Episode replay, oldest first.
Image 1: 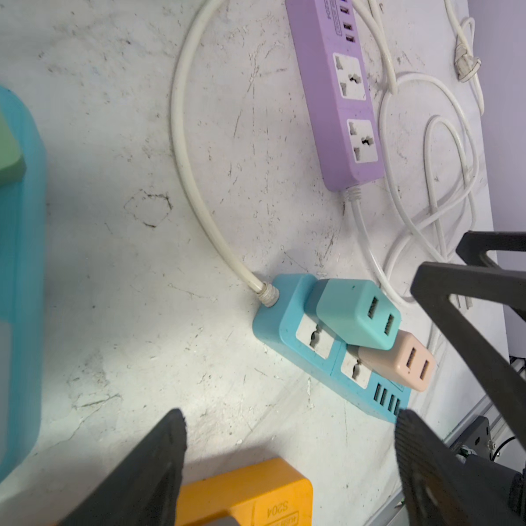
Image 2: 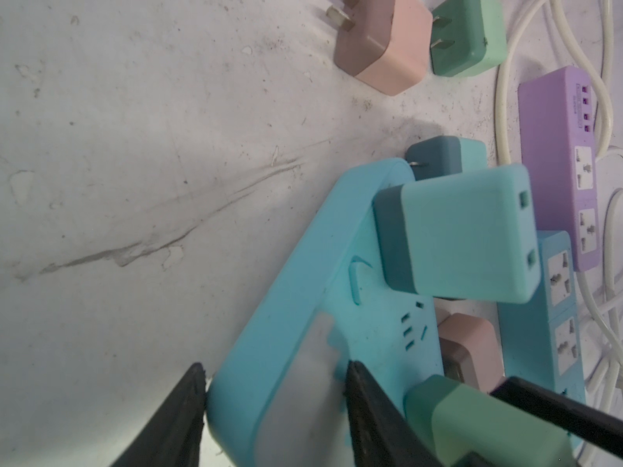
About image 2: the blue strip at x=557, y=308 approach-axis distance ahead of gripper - 3in.
